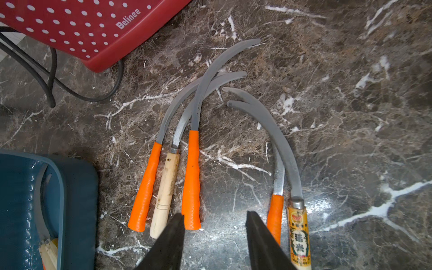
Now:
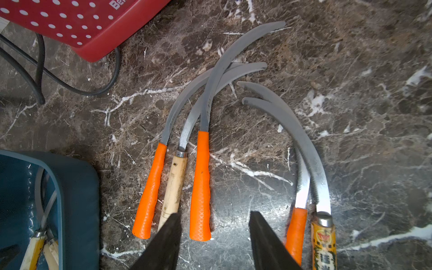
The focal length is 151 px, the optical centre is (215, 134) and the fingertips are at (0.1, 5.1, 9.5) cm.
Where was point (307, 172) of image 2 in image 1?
[281, 163]
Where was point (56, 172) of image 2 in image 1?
[60, 168]
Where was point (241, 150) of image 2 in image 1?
[227, 146]
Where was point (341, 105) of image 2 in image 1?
[307, 105]
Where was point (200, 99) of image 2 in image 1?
[191, 103]
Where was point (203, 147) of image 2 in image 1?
[194, 145]
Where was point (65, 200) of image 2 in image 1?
[67, 197]
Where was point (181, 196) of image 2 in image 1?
[174, 190]
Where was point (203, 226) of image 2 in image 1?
[193, 217]
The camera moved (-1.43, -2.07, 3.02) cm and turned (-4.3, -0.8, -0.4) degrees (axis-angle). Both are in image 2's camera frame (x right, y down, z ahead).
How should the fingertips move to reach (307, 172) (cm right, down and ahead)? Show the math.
In image 1: (281, 163)
Lens distortion: small
Without the rotation = (281, 163) rotated by (4.3, 0.8, 0.4) degrees = (283, 152)
Shift in x = 283 − 307 = -24 px
Pixels from centre = 283 − 215 = 68 px
Depth = (focal length × move right − pixels from centre × move ahead) / shift = (151 × (-1.43) − 68 × 3.02) / (-24) = (-215.93 − 205.36) / (-24) = -421.29 / (-24) = 17.6 cm
Right of the camera ≈ 10.7 cm
Down from the camera ≈ 4.1 cm
From the fingertips = (right, down, depth) − fingertips = (10.7, 4.1, 17.6) − (0.1, 5.1, 9.5) = (10.6, -1.0, 8.1) cm
If I closed now, would that point be between the fingertips? no
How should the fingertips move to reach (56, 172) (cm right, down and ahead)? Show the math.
In image 1: (60, 168)
Lens distortion: small
Without the rotation = (60, 168) rotated by (4.3, 0.8, 0.4) degrees = (66, 155)
Shift in y = 155 − 172 = -17 px
Pixels from centre = 155 − 134 = 21 px
Depth = (focal length × move down − pixels from centre × move ahead) / shift = (151 × (-2.07) − 21 × 3.02) / (-17) = (-312.57 − 63.42) / (-17) = -375.99 / (-17) = 22.1 cm
Right of the camera ≈ -23.4 cm
Down from the camera ≈ 5.2 cm
From the fingertips = (right, down, depth) − fingertips = (-23.4, 5.2, 22.1) − (0.1, 5.1, 9.5) = (-23.5, 0.1, 12.6) cm
If I closed now, would that point be between the fingertips? no
